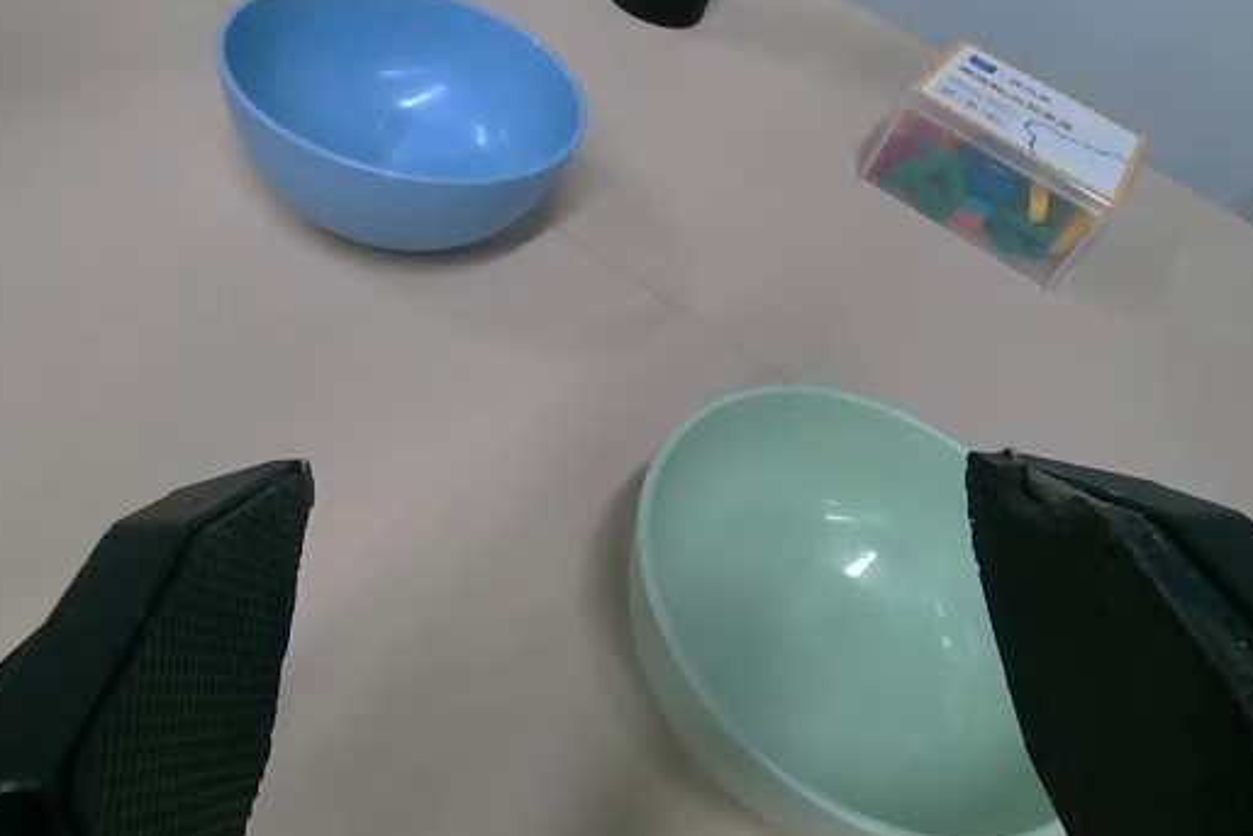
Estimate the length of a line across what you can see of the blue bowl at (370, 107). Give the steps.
Actual size ≈ 12.2 cm
Edge pixels: (221, 54), (556, 173)
Apparent size = √((556 − 221)² + (173 − 54)²) = 356 px
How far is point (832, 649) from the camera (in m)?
0.29
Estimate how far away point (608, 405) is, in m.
0.34
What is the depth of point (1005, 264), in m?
0.50
